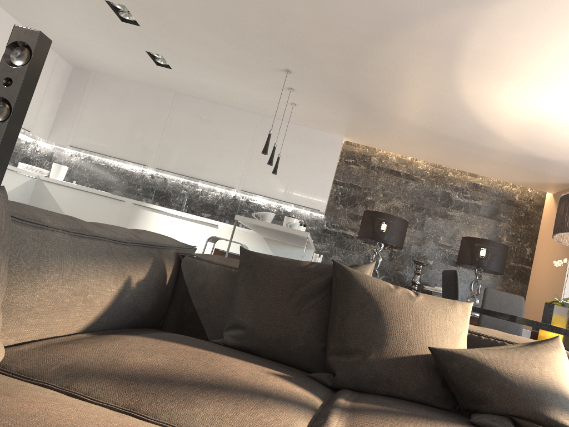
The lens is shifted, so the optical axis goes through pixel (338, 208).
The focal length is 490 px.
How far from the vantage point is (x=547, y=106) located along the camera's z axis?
4.04 metres

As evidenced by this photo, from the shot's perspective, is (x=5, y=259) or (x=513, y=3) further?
(x=513, y=3)

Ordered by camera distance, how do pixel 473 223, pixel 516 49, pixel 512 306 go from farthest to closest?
pixel 473 223
pixel 512 306
pixel 516 49

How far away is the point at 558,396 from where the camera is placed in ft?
4.16

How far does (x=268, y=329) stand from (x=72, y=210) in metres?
5.26

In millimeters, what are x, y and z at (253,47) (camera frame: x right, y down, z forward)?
(-755, -1440, 4371)

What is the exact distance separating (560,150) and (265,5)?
3.22 meters

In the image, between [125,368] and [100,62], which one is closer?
[125,368]

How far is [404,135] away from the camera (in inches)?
225

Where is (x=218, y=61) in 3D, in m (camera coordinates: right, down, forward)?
(-1.21, -1.48, 4.92)

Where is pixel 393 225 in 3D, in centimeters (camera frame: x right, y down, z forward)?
(67, 21, 599)

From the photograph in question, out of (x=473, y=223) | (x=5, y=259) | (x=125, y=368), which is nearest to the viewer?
(x=5, y=259)

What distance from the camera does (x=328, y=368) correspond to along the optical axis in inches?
54.1

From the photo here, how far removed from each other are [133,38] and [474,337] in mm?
4636

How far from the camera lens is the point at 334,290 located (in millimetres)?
1535

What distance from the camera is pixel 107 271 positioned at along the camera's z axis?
1326mm

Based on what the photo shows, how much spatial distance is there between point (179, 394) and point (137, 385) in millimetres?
87

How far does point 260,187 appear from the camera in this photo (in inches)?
246

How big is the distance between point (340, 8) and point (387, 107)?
66.9 inches

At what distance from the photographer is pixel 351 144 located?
6.73 meters

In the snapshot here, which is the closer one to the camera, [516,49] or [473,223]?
[516,49]

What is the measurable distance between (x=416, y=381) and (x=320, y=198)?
499 centimetres

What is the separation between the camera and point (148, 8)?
4138mm
